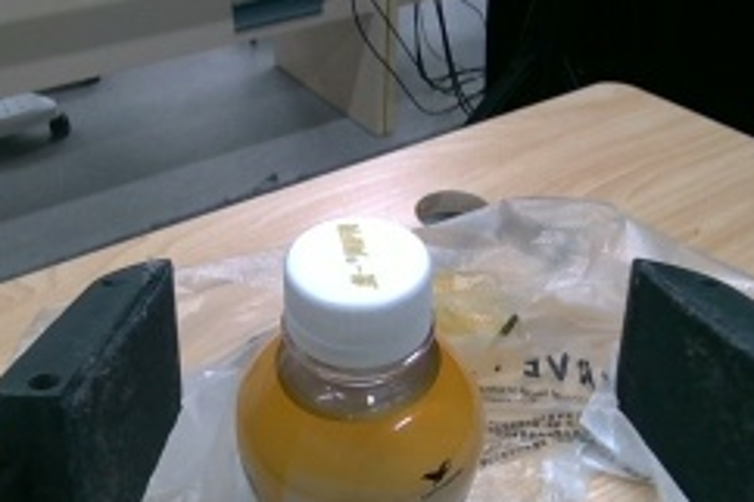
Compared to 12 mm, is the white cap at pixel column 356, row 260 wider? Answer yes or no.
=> yes
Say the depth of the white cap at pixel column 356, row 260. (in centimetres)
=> 13.5 cm
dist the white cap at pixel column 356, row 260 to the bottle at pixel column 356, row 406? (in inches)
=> 1.2 in
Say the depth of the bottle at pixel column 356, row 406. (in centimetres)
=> 13.9 cm
